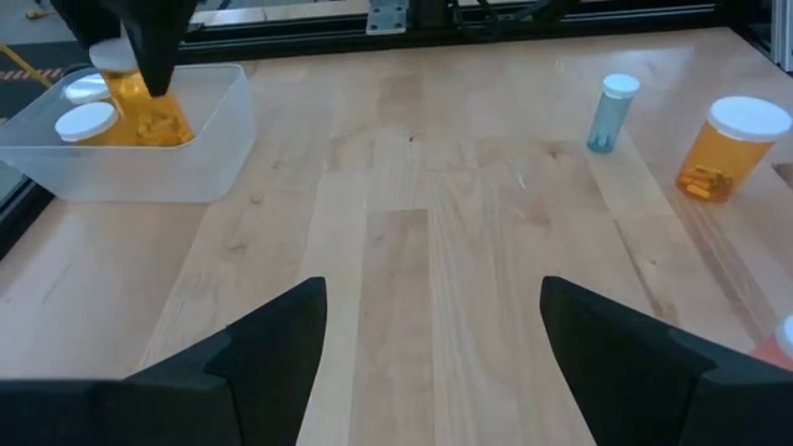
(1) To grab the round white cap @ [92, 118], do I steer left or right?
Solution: left
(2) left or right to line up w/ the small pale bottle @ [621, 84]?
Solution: right
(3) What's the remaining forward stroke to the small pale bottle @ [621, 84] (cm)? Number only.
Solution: 23.2
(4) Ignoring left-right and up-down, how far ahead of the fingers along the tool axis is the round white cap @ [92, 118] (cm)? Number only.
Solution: 23.9
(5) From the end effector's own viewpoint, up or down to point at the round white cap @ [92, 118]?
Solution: up
